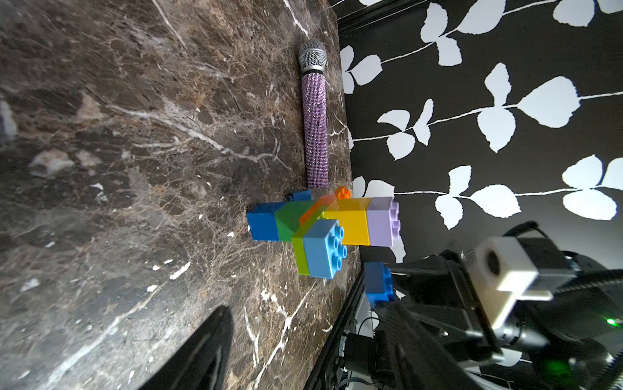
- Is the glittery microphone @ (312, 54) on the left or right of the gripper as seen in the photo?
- The glittery microphone @ (312, 54) is positioned to the gripper's right.
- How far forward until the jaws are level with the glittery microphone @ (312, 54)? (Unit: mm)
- The fingertips would draw even with the glittery microphone @ (312, 54) after a forward move of 355 mm.
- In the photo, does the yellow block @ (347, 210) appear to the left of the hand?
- no
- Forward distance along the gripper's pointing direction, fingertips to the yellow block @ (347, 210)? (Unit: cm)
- Moving straight along its axis, the tool tip reaches the level of the yellow block @ (347, 210) after 10.8 cm.
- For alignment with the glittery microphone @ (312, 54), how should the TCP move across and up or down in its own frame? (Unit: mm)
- To center the glittery microphone @ (312, 54) on the tool axis, the gripper moves 12 mm right and 111 mm up.
